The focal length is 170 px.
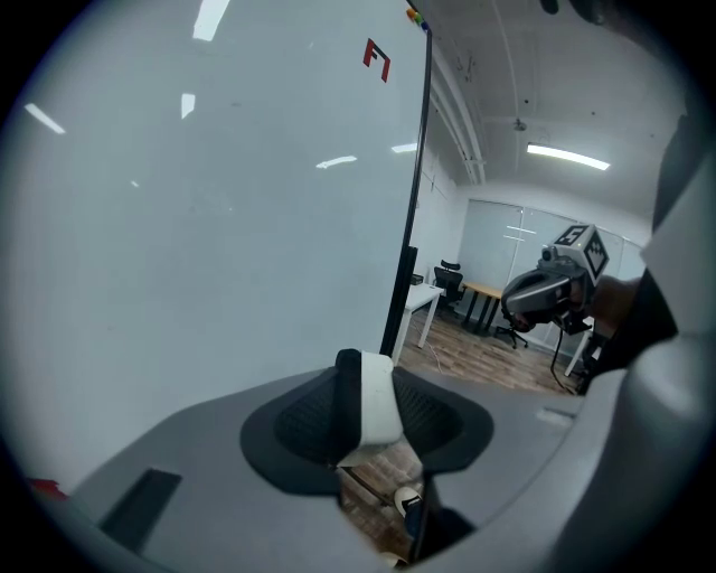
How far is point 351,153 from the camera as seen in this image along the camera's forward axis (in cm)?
14.8

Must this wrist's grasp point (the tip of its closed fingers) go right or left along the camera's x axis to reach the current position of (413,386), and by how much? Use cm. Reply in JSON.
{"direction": "right", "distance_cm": 1.9}

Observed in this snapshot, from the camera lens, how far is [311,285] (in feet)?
0.537

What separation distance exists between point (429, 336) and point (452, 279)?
1.096 meters

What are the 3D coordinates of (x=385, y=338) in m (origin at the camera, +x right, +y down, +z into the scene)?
(0.051, 0.110, 0.334)

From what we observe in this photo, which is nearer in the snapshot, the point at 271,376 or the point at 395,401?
the point at 395,401

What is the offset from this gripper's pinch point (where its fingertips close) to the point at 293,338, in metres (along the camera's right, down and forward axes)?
(-0.077, 0.002, 0.054)

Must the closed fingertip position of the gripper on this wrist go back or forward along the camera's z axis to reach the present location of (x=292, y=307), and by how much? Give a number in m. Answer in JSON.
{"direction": "forward", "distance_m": 0.043}

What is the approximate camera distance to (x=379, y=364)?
0.339 ft

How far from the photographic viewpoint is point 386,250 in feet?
0.810

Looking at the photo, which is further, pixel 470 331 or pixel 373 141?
pixel 470 331

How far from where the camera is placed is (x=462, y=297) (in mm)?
2895

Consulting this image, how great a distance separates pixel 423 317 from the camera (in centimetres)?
277.4

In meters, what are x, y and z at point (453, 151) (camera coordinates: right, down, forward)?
(1.662, -2.385, 2.329)

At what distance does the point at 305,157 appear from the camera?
11.7 cm

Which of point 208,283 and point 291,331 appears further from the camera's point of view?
point 291,331

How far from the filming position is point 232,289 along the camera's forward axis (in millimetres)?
107

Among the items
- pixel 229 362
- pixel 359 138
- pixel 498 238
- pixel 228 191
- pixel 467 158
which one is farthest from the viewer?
pixel 498 238

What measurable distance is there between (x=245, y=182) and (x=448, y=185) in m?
3.378

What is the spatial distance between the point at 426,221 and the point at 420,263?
0.645 m

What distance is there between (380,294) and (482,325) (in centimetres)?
339.4

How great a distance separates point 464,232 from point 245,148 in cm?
355.4

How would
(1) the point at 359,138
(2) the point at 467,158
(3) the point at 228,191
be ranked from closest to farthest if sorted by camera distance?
(3) the point at 228,191, (1) the point at 359,138, (2) the point at 467,158

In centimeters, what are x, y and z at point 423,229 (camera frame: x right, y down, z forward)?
(90.5, -79.1, 229.0)

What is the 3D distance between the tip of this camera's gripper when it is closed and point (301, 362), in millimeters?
110

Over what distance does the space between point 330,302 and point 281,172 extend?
0.137 m

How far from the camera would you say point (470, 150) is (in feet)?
6.088
